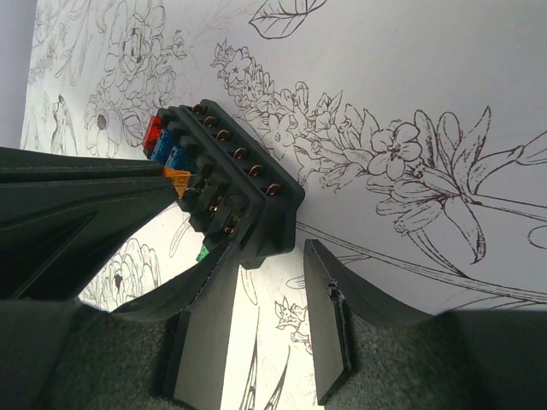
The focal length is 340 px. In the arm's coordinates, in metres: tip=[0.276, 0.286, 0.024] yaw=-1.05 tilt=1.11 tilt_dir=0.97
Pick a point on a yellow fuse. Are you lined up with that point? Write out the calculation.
Yellow fuse: at (179, 178)
Where the gripper would land if lowered straight down: (277, 246)
Offset right in the image ≈ -0.034 m
Offset up in the image ≈ 0.031 m
Image right, in the arm's axes = (cos(yaw), sin(yaw)) = (cos(-1.05), sin(-1.05)) = (0.498, -0.867)
Image up, in the arm's axes = (-sin(yaw), cos(yaw)) = (0.867, 0.498)
Move = offset right · image right + offset up · image up = -0.034 · (0.498, -0.867) + 0.031 · (0.867, 0.498) = (0.010, 0.045) m
Target = tip + move = (0.276, 0.286) + (0.010, 0.045) = (0.286, 0.331) m
Length of the move = √(0.010² + 0.045²) = 0.046 m
Lined up (within 0.02 m)? 0.046 ≥ 0.02, so no
